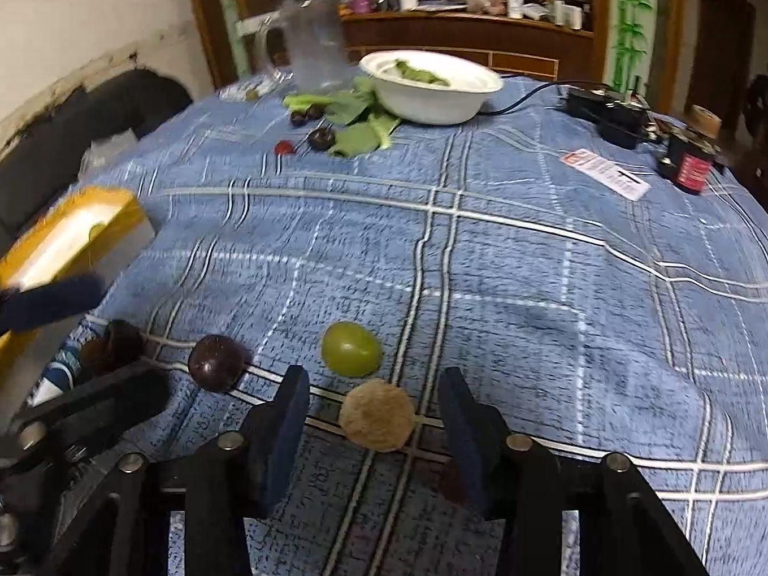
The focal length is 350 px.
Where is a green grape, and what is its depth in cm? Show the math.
Location: (350, 349)
Edges: (322, 335), (379, 366)
Apparent size = √((379 − 322)² + (366 − 335)²) = 65 px
Physical size ≈ 2.8 cm
Distance = focal length × physical size ÷ apparent size = 350 × 2.8 ÷ 65 = 15.1 cm
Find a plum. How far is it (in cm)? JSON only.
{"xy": [213, 362], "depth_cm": 14.1}
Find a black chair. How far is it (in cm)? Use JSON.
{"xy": [111, 107], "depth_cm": 84.1}
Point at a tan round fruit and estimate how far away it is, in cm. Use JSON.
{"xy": [376, 416], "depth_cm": 12.5}
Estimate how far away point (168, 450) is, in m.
0.130
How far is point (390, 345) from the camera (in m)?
0.162
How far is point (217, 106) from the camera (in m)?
0.476
